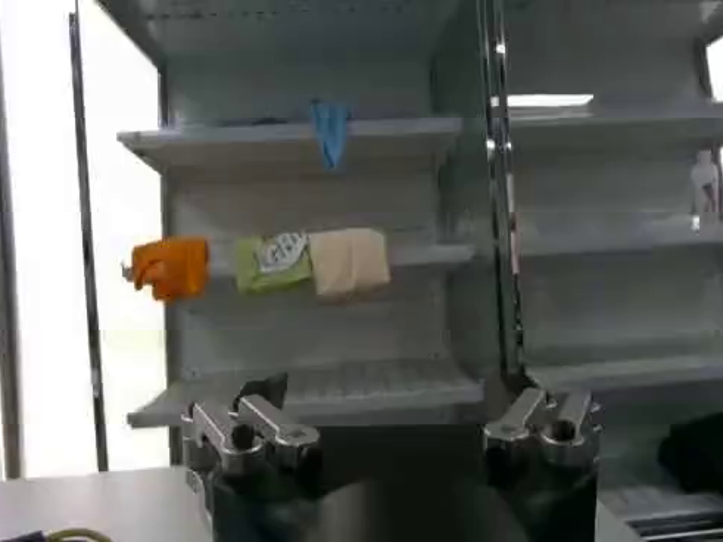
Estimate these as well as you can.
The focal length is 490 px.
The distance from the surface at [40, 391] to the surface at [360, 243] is 1.41 meters.
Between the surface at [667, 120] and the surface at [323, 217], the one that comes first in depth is the surface at [667, 120].
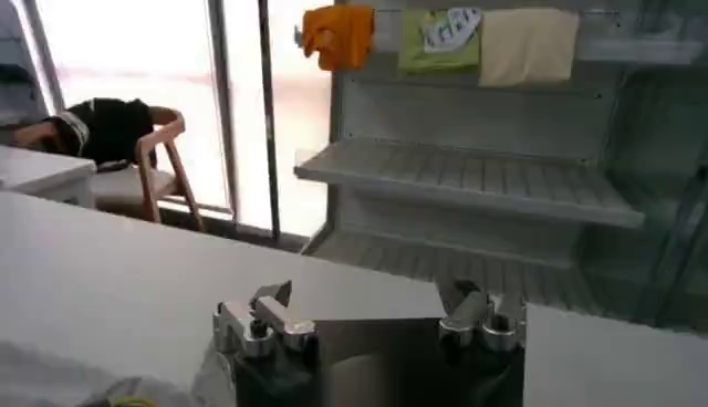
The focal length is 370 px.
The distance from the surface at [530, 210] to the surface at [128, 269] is 0.86 meters.
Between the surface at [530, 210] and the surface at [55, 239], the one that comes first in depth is the surface at [55, 239].
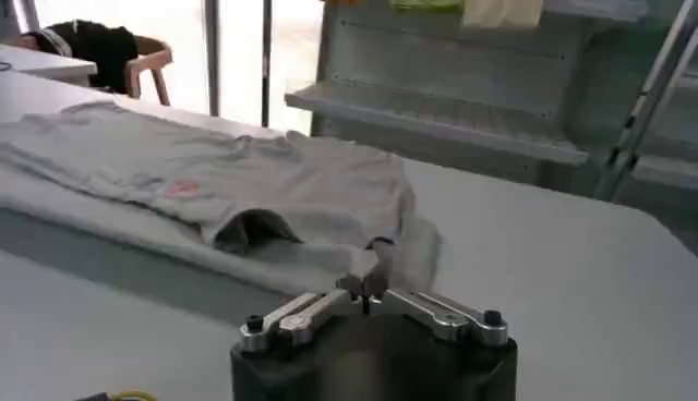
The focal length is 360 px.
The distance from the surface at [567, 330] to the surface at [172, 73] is 2.23 meters.
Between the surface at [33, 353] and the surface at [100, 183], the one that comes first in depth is the surface at [33, 353].
